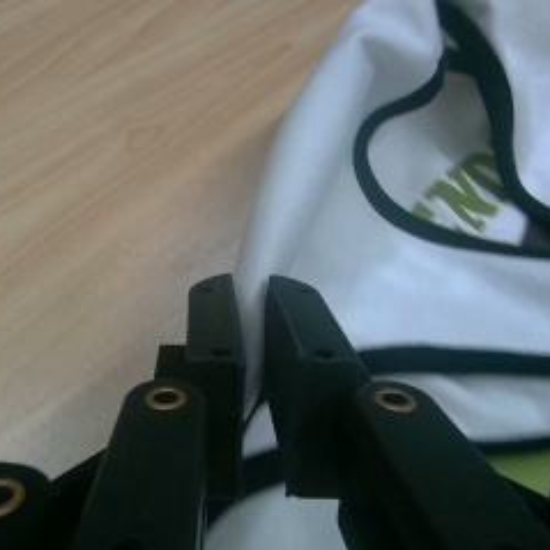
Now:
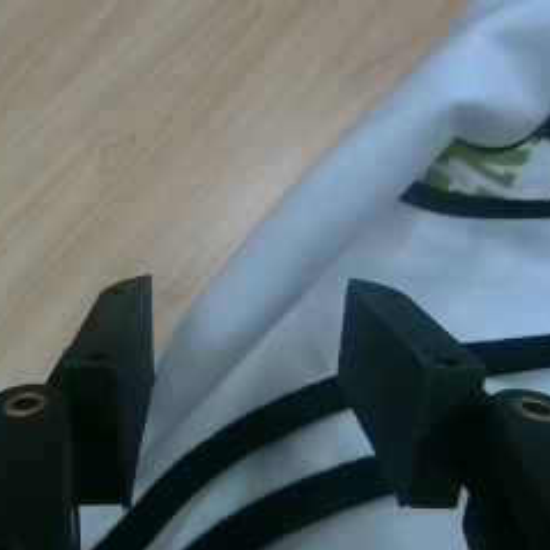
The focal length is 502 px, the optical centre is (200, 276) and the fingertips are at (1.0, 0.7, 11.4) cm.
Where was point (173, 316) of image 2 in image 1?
[178, 284]
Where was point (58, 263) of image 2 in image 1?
[76, 220]
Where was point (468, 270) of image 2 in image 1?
[439, 288]
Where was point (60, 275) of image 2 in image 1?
[77, 231]
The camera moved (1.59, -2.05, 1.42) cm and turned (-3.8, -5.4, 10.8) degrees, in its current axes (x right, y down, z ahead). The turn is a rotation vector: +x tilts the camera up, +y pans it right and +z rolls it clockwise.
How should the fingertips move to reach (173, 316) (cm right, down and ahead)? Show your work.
Match in image 1: (178, 284)
Lens distortion: small
Without the rotation = (178, 284) rotated by (3.8, 5.4, -10.8) degrees = (224, 250)
Parallax in y = 250 - 316 = -66 px
Pixels from centre = 250 - 276 = -26 px
Depth = (focal length × move down - pixels from centre × move ahead) / parallax = (502 × (-2.05) - (-26) × 1.42) / (-66) = (-1029.1 - (-36.92)) / (-66) = -992.18 / (-66) = 15.0 cm
Right of the camera = (x - centre x) × depth / focal length = (173 - 200) × 15.0 / 502 = -0.8 cm
Down from the camera = (y - centre y) × depth / focal length = (316 - 276) × 15.0 / 502 = 1.2 cm
Offset = (right, down, depth) - fingertips = (-0.8, 1.2, 15.0) - (1.0, 0.7, 11.4) = (-1.8, 0.5, 3.6) cm
If I closed now, would that point be between the fingertips? no
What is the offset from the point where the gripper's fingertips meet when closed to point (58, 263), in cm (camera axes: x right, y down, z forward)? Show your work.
Match in image 1: (76, 220)
Lens distortion: small
Without the rotation = (76, 220) rotated by (3.8, 5.4, -10.8) degrees = (113, 207)
Parallax in y = 207 - 263 = -56 px
Pixels from centre = 207 - 276 = -69 px
Depth = (focal length × move down - pixels from centre × move ahead) / parallax = (502 × (-2.05) - (-69) × 1.42) / (-56) = (-1029.1 - (-97.98)) / (-56) = -931.12 / (-56) = 16.6 cm
Right of the camera = (x - centre x) × depth / focal length = (58 - 200) × 16.6 / 502 = -4.7 cm
Down from the camera = (y - centre y) × depth / focal length = (263 - 276) × 16.6 / 502 = -0.4 cm
Offset = (right, down, depth) - fingertips = (-4.7, -0.4, 16.6) - (1.0, 0.7, 11.4) = (-5.7, -1.1, 5.2) cm
If I closed now, would that point be between the fingertips? no
